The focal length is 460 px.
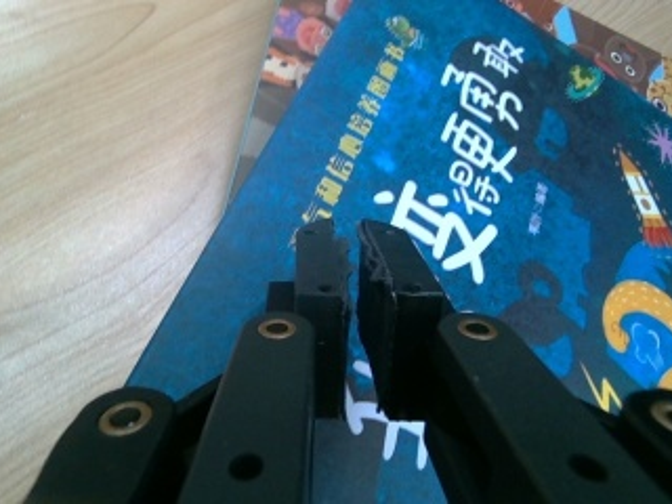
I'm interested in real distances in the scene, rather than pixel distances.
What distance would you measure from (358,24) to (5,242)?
0.437 ft

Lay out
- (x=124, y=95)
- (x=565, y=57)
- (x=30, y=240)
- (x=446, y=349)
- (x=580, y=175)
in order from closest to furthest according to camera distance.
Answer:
(x=446, y=349), (x=30, y=240), (x=124, y=95), (x=580, y=175), (x=565, y=57)

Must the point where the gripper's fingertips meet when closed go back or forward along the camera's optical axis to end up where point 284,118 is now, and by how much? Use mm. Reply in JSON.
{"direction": "forward", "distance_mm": 23}

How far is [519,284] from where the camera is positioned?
0.482 ft

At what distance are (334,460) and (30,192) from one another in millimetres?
113

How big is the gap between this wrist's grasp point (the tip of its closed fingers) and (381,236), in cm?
1.9

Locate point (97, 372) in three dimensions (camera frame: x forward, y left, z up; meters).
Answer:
(0.118, 0.064, -0.033)

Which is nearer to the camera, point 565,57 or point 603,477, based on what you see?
point 603,477

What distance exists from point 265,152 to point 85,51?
79 mm

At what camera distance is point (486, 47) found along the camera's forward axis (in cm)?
18.4

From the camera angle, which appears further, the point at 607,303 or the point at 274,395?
the point at 607,303

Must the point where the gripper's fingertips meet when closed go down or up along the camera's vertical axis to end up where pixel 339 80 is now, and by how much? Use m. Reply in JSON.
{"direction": "up", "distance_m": 0.058}

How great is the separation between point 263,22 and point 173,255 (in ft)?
0.35

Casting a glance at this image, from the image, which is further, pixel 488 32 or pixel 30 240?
pixel 488 32

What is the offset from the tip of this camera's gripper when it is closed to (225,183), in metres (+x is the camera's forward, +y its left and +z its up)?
(0.040, 0.039, 0.025)

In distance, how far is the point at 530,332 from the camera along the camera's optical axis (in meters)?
0.14

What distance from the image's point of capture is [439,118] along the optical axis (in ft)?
0.52

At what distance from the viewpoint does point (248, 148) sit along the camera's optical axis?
0.14m

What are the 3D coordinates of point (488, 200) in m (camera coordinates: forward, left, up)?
(0.155, -0.050, 0.017)

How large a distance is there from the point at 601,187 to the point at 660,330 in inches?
2.16

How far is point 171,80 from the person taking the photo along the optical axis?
157mm

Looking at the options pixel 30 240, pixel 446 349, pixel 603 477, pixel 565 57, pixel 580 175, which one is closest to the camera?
pixel 603 477

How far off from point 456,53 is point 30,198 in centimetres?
15.5

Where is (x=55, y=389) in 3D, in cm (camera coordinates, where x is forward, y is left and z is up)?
(11.2, 7.3, -3.6)

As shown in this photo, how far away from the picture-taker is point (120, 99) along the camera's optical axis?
0.15 meters

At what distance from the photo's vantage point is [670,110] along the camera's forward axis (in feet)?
0.78

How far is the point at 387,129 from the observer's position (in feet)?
0.49
